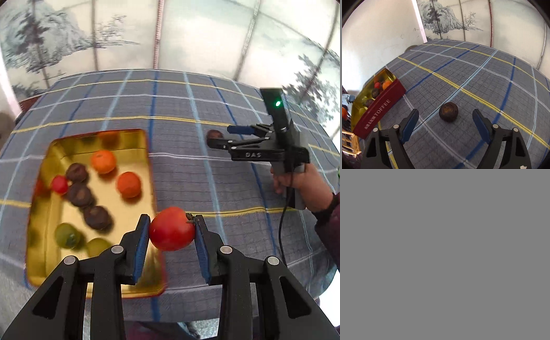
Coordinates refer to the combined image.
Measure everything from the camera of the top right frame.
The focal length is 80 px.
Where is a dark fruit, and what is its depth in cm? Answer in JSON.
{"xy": [448, 113], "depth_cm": 12.5}
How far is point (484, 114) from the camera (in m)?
0.130
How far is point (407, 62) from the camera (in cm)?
35.3
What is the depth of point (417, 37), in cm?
144.0
